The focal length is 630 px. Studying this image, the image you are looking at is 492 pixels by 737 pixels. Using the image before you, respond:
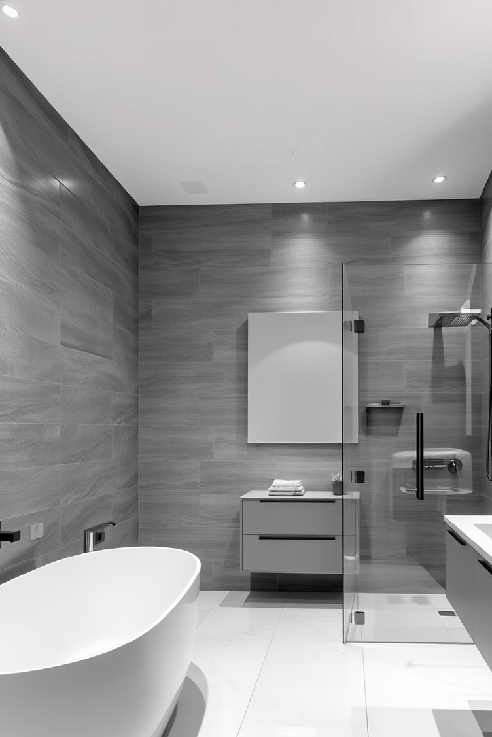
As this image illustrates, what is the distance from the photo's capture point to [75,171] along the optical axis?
369cm

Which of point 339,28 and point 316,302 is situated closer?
point 339,28

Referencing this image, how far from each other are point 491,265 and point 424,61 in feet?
3.47

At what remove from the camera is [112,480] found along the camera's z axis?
13.6 feet

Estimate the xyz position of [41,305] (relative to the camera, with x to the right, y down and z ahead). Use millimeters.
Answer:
(-1018, -309, 3223)

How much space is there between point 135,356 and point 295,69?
235 centimetres

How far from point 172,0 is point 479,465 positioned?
2.56 m

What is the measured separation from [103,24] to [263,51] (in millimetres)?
698

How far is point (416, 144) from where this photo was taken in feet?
12.4

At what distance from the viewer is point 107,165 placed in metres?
4.17

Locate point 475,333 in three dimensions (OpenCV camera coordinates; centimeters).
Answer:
(120, -18, 331)

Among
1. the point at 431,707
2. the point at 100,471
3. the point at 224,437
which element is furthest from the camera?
the point at 224,437

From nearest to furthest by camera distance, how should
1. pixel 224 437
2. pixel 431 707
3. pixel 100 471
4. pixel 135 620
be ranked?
pixel 431 707 → pixel 135 620 → pixel 100 471 → pixel 224 437

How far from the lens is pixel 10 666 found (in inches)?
96.7

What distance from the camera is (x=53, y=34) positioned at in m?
2.83

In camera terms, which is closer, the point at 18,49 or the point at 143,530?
the point at 18,49

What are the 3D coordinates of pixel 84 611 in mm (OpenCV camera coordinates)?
(-782, 1173, 3022)

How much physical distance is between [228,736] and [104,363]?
7.76 ft

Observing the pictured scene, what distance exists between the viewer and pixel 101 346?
4.01 metres

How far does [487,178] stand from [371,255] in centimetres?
91

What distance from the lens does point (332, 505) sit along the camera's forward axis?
410 cm

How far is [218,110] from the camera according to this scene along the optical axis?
135 inches

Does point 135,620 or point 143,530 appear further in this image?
point 143,530
